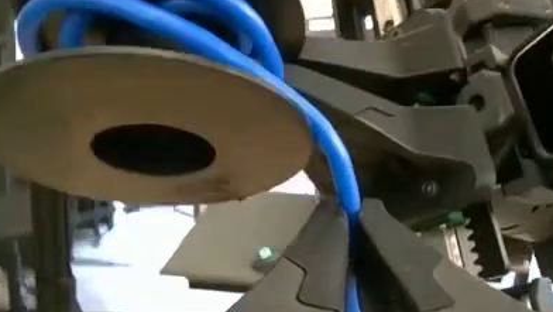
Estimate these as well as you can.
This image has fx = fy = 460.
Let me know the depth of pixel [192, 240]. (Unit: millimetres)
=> 1143 mm.
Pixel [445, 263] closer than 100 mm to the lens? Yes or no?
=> Yes.
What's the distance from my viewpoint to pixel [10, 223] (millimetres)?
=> 1908 mm.
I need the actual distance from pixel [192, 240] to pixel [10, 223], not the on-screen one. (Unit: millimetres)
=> 1156 mm.
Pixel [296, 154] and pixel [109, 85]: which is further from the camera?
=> Pixel [296, 154].
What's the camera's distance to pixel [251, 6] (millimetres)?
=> 105 mm.
